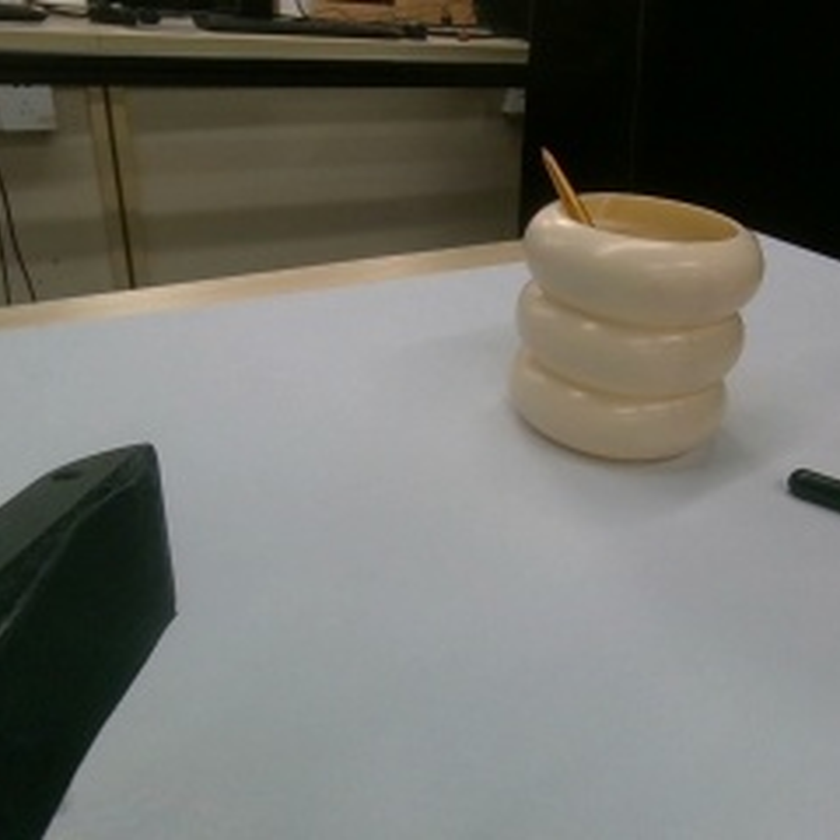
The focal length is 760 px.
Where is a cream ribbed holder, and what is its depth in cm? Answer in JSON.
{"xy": [642, 285], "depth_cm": 29.4}
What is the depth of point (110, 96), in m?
1.36
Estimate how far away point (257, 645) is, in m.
0.23
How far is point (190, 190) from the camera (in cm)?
151.3
